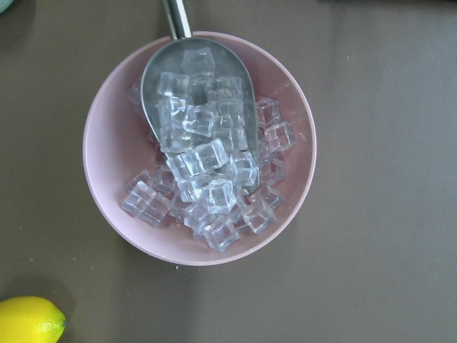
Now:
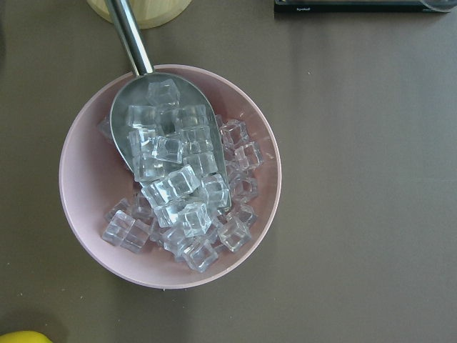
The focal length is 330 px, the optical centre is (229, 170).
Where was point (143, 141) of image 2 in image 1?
[173, 110]
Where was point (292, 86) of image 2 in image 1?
[328, 70]
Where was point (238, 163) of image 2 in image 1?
[268, 144]
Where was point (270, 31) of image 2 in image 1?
[310, 10]
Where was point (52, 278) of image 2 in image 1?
[64, 245]
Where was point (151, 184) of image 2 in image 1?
[178, 156]
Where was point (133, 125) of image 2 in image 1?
[165, 93]
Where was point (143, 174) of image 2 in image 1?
[171, 144]
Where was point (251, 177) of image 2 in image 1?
[279, 159]
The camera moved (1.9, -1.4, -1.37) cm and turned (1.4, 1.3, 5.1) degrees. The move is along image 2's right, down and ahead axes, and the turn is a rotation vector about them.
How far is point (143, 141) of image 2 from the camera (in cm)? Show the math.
Same point in image 1: (173, 110)
Lens distortion: small
Without the rotation = (173, 110) rotated by (-1.4, -1.3, -5.1) degrees = (161, 124)
Disparity in x = 161 - 143 = 18 px
Pixels from centre = 161 - 229 = -68 px
Depth = (focal length * move right - pixels from centre * move ahead) / disparity = (330 * 1.9 - (-68) * (-1.37)) / 18 = (627 - 93.16) / 18 = 533.84 / 18 = 29.7 cm
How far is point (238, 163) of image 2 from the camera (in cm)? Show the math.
Same point in image 1: (268, 144)
Lens distortion: small
Without the rotation = (268, 144) rotated by (-1.4, -1.3, -5.1) degrees = (258, 149)
Disparity in x = 258 - 238 = 20 px
Pixels from centre = 258 - 229 = 29 px
Depth = (focal length * move right - pixels from centre * move ahead) / disparity = (330 * 1.9 - 29 * (-1.37)) / 20 = (627 - (-39.73)) / 20 = 666.73 / 20 = 33.3 cm
